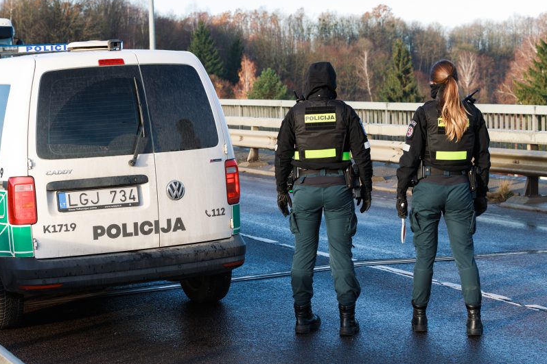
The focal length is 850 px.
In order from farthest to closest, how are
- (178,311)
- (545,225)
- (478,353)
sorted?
1. (545,225)
2. (178,311)
3. (478,353)

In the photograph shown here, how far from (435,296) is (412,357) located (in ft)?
5.33

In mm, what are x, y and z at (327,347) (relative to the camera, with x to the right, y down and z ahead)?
(338, 1046, 5404)

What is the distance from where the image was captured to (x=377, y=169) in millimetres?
16189

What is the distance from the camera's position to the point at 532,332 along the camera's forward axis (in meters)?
5.66

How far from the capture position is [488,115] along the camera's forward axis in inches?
590

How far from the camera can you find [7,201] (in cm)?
548

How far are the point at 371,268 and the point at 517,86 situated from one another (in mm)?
63787

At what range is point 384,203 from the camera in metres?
12.7

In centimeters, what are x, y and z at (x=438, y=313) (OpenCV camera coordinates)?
(119, 95, 618)

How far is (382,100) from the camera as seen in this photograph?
7711 cm

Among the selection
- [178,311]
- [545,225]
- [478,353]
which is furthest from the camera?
[545,225]

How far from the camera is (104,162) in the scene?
222 inches

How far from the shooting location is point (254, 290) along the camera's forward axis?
7068 millimetres

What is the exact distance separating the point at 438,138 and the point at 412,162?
0.23 m

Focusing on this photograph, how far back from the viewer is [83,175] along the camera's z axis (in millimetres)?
5570

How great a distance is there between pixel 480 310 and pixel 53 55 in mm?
3316

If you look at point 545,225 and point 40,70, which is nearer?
point 40,70

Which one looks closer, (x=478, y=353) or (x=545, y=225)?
(x=478, y=353)

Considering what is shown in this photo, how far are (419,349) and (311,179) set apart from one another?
1294 millimetres

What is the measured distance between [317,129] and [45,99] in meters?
1.80

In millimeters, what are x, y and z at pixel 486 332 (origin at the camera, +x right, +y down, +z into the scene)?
(1411, 997, 5690)

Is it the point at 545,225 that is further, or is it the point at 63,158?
the point at 545,225
